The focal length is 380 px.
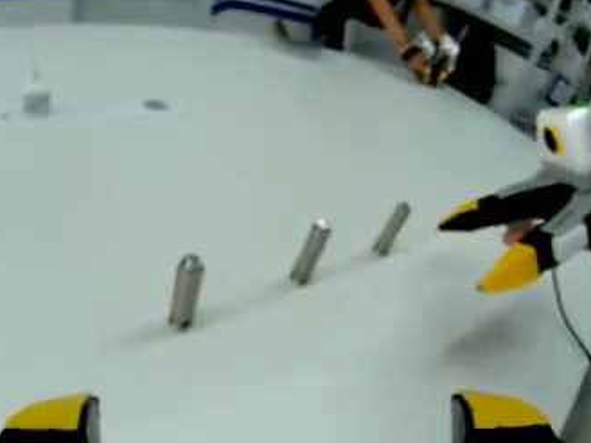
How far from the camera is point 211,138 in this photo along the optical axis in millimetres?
455

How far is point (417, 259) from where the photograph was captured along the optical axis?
0.39 meters

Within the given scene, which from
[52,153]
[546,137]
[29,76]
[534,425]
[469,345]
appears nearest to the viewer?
[534,425]

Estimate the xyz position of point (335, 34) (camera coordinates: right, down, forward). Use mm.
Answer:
(172, -771, 1443)

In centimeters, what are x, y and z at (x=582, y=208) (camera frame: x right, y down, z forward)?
(23.2, -1.0, 24.4)

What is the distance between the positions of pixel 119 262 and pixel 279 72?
675 millimetres

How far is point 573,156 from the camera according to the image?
0.802 ft

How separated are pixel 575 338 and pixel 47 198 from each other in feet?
1.95

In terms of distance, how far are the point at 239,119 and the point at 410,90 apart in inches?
33.86

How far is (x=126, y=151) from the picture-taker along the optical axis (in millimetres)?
377

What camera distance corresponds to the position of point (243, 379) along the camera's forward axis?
0.726 feet

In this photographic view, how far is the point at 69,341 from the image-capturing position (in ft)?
0.64

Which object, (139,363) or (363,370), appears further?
(363,370)

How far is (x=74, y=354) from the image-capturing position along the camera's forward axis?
0.19 metres

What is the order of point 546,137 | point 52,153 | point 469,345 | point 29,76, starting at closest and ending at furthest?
point 546,137
point 469,345
point 52,153
point 29,76

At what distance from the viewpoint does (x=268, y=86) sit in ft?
2.31

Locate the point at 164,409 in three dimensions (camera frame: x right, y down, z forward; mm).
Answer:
(-72, 107, 187)

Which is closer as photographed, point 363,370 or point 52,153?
point 363,370

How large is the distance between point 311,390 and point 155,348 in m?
0.10

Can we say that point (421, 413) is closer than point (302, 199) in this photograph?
Yes

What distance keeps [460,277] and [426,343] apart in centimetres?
12.5

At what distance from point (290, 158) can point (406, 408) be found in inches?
13.01

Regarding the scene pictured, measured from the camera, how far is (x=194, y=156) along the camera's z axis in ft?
1.35
